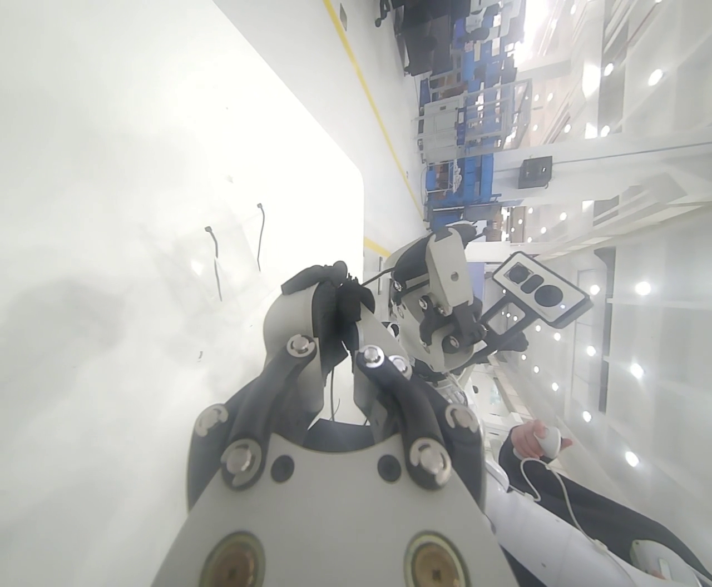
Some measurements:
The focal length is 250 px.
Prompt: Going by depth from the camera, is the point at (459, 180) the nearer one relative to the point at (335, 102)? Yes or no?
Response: no

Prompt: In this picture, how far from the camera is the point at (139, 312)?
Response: around 0.22 m

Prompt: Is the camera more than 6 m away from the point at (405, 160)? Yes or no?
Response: no

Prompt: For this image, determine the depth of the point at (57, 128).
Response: around 0.17 m

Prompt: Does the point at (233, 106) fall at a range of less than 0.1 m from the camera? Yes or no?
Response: no

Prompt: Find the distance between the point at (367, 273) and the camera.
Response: around 2.84 m

